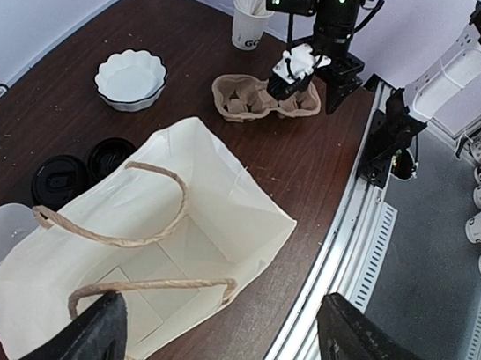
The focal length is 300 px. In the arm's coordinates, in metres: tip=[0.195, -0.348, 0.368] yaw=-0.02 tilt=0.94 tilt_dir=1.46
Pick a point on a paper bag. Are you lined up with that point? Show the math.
Paper bag: at (133, 202)
Where the gripper would land if lowered vertically: (191, 308)
Offset right in the picture ~ -0.068 m
Offset up in the picture ~ 0.102 m
Picture right, in the arm's axes = (cos(yaw), sin(yaw)) = (cos(-0.02), sin(-0.02)) = (1.000, -0.020)
Picture up, in the arm's axes = (-sin(yaw), cos(yaw)) = (0.020, 1.000)
Move = offset right * picture right + offset up * picture up = -0.068 * (1.000, -0.020) + 0.102 * (0.020, 1.000) = (-0.066, 0.103) m
Goal = tip + move = (0.195, -0.348) + (-0.066, 0.103) = (0.129, -0.245) m
Distance to move = sqrt((-0.066)**2 + 0.103**2) = 0.122 m
Lined up (within 0.02 m)? 0.122 >= 0.02, so no
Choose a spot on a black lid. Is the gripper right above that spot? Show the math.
Black lid: at (60, 179)
Where the gripper would land if lowered vertically: (191, 308)
Offset right in the picture ~ -0.180 m
Offset up in the picture ~ 0.141 m
Picture right, in the arm's axes = (cos(yaw), sin(yaw)) = (cos(-0.02), sin(-0.02)) = (1.000, -0.020)
Picture up, in the arm's axes = (-sin(yaw), cos(yaw)) = (0.020, 1.000)
Move = offset right * picture right + offset up * picture up = -0.180 * (1.000, -0.020) + 0.141 * (0.020, 1.000) = (-0.177, 0.145) m
Goal = tip + move = (0.195, -0.348) + (-0.177, 0.145) = (0.018, -0.203) m
Distance to move = sqrt((-0.177)**2 + 0.145**2) = 0.229 m
Lined up (within 0.02 m)? 0.229 >= 0.02, so no
